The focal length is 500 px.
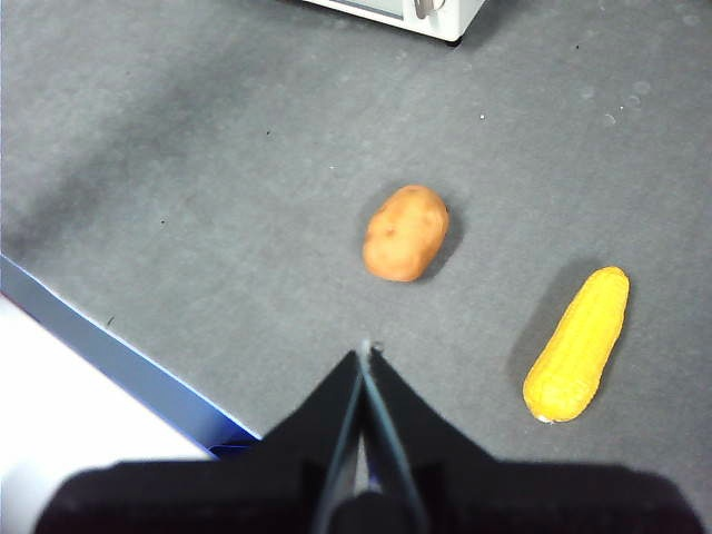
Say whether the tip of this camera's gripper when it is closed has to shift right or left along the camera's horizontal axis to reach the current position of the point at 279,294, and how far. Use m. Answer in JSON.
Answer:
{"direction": "left", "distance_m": 0.078}

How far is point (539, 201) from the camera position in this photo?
18.16 inches

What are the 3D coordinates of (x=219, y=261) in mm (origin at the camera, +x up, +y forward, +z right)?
(3, 483, -140)

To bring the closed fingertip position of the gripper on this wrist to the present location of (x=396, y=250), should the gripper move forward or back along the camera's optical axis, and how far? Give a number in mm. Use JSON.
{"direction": "forward", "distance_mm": 271}

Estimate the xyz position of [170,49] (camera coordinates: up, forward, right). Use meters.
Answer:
(0.267, 0.623, -0.240)

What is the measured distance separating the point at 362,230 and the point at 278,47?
276mm

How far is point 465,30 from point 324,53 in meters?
0.162

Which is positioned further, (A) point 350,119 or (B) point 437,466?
(A) point 350,119

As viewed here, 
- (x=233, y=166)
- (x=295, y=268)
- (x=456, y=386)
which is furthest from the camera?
(x=233, y=166)

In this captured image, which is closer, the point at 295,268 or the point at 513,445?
the point at 513,445

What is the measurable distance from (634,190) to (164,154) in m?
0.476

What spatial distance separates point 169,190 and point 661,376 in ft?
1.584

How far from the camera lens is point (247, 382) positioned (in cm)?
42.7

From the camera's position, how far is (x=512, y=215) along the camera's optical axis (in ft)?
1.508

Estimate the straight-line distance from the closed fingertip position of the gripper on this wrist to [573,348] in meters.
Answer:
0.273

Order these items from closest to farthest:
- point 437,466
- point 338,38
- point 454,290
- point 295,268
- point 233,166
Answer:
point 437,466, point 454,290, point 295,268, point 233,166, point 338,38

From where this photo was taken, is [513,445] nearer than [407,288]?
Yes

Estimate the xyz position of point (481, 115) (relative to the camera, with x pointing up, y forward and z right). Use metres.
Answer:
(0.153, 0.513, 0.119)

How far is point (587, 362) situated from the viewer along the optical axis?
0.356m

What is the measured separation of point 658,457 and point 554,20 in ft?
1.473

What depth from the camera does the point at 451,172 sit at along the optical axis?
489 millimetres

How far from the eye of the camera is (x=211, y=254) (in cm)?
48.8

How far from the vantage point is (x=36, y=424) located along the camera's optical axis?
1.427 feet

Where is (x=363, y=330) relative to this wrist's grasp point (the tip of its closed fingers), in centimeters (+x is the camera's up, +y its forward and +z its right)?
(-3.1, 29.9, -0.1)

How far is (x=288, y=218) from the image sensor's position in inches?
19.42

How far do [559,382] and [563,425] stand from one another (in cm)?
4.9

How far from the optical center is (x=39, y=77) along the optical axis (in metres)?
0.636
